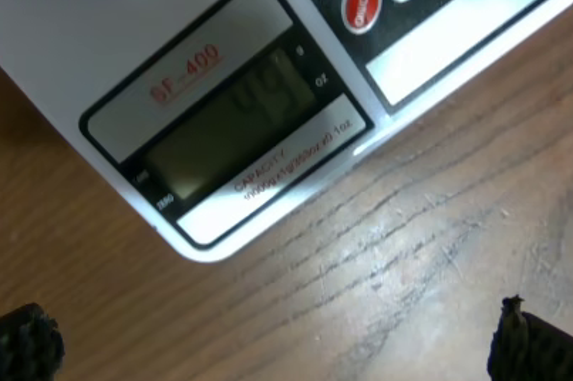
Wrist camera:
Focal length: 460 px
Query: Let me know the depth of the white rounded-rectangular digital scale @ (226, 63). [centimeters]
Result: 13.0 centimeters or so.
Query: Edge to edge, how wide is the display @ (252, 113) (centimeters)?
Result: Best guess: 2.2 centimeters.
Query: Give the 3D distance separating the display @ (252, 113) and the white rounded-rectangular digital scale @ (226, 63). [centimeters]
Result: About 1.6 centimeters.
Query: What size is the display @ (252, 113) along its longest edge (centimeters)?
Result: around 5.1 centimeters
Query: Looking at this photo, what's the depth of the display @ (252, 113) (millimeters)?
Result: I'd estimate 136 millimeters.
